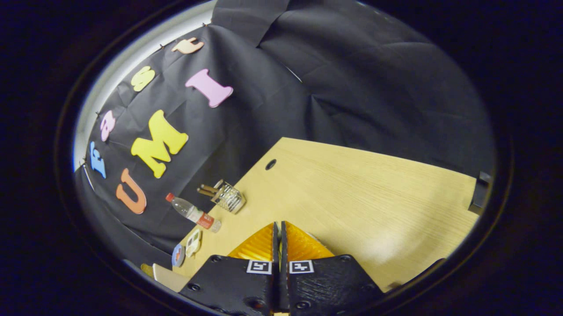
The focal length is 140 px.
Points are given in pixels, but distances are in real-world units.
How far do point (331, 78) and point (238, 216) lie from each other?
0.796m

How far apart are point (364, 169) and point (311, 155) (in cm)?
20.0

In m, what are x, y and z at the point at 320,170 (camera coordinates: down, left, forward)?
(0.029, -0.086, 0.340)

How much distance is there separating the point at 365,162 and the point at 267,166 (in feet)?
1.318

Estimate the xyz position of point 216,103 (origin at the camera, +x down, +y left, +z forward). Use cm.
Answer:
(-36.9, 39.3, 67.5)

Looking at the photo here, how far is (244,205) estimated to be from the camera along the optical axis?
450 millimetres

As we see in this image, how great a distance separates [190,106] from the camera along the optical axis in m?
0.611

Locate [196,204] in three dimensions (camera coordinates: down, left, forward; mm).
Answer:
(314, 548, 701)

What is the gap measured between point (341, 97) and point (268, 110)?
0.430 metres

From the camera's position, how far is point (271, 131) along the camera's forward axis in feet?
2.768

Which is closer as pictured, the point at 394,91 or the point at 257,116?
the point at 394,91

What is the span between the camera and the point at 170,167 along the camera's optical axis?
0.612 metres

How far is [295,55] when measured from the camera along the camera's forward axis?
1.774 ft

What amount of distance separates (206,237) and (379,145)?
3.370ft

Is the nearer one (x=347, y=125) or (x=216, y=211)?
(x=216, y=211)

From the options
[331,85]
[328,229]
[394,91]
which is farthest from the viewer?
[331,85]

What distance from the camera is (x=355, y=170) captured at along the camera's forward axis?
0.852 feet

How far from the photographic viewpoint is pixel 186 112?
0.608 meters

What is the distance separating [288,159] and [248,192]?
205mm

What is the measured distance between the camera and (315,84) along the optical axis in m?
0.680

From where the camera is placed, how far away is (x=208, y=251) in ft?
1.109

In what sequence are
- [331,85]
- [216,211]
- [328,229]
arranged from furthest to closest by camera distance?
[331,85], [216,211], [328,229]

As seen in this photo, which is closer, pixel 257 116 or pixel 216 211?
pixel 216 211
